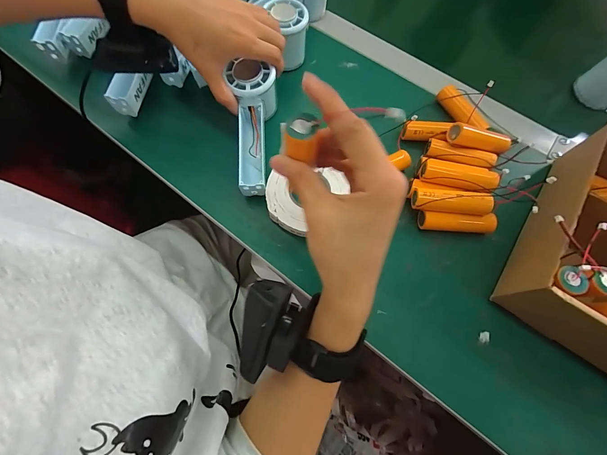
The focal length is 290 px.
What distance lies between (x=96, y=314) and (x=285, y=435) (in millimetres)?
182

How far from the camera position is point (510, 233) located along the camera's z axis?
0.981ft

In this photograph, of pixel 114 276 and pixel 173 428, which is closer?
pixel 173 428

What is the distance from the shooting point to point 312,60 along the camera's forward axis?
386mm

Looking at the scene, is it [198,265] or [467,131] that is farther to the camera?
[198,265]

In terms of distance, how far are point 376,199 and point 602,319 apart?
20.2cm

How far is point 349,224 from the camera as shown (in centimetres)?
17.0

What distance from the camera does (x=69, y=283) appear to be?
193 mm

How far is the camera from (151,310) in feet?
0.746

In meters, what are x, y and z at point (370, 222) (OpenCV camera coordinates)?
(0.038, -0.003, 0.167)

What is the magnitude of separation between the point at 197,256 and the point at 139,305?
0.210 m

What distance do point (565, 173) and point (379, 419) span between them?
2.183 ft

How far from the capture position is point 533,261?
0.249 m

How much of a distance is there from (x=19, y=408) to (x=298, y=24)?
15.67 inches

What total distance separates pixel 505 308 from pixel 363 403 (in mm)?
562

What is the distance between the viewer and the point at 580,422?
265 mm

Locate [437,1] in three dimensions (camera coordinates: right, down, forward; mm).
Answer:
(422, -716, 918)

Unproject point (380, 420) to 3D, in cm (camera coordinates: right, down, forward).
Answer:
(18.6, 46.6, 72.5)

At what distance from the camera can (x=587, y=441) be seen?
10.25 inches

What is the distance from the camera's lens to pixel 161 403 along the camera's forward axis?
181 mm

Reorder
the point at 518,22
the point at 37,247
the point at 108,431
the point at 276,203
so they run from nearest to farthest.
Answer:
1. the point at 108,431
2. the point at 37,247
3. the point at 276,203
4. the point at 518,22

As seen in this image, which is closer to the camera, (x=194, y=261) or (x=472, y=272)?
(x=472, y=272)

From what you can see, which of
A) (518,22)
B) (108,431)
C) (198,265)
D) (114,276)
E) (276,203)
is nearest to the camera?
(108,431)
